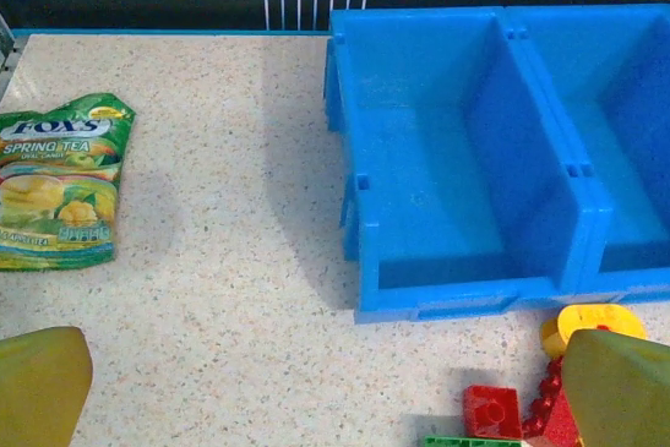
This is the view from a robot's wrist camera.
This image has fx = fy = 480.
From the camera's view, which side of the red lego at (493, 410) should you push, left or right, to slide it away from the green snack packet at (42, 180)? -> left
To approach the red lego at (493, 410), should a gripper at the image's centre head right or left in the picture? -> right
If this photo were turned upside down, which would then appear lower in it: the green snack packet at (42, 180) or the red lego at (493, 410)? -> the green snack packet
Hit the tray at (464, 168) from its right side, as seen in the image: would it move toward the picture's middle? -> yes
